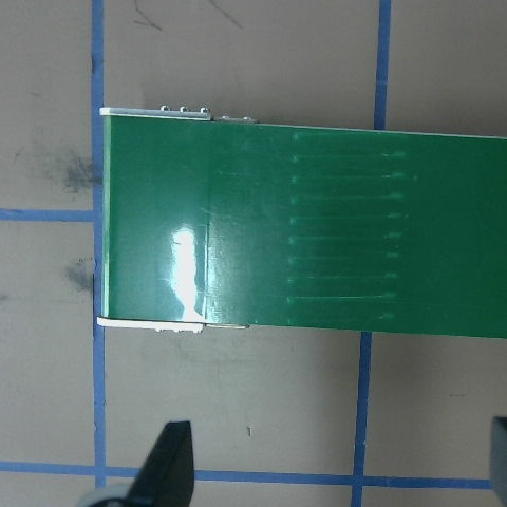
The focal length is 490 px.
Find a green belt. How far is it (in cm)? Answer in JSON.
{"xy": [402, 242], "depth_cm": 36.1}
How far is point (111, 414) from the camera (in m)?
0.45
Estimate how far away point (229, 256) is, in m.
0.36
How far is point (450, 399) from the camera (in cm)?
44.8
